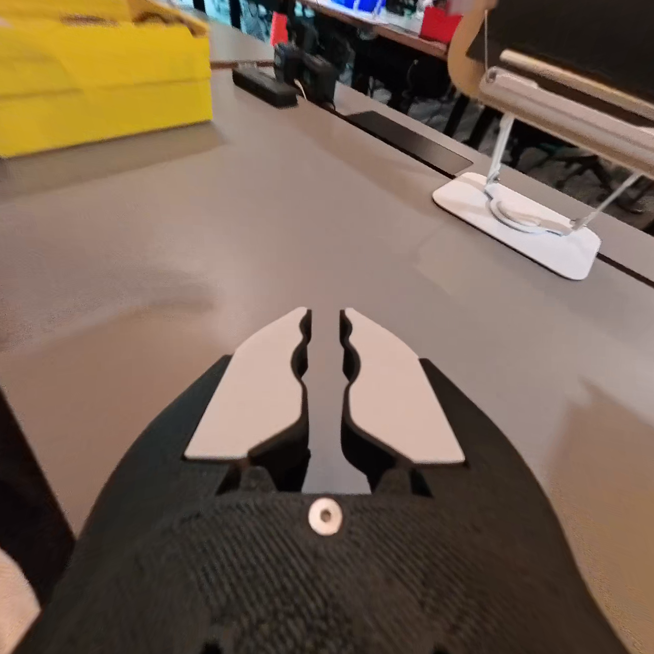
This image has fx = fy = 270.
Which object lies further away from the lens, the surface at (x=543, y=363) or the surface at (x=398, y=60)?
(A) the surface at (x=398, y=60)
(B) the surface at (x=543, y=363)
A
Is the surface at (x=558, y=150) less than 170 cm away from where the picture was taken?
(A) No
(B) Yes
A
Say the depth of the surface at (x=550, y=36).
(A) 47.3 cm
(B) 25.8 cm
B
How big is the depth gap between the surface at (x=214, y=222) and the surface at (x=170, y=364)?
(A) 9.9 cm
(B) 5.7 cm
A
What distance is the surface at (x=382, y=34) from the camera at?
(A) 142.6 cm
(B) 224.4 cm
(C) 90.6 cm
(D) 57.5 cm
A
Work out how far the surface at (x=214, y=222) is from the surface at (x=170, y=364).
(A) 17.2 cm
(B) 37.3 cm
A
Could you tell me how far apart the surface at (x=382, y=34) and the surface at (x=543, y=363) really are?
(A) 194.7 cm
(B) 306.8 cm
A
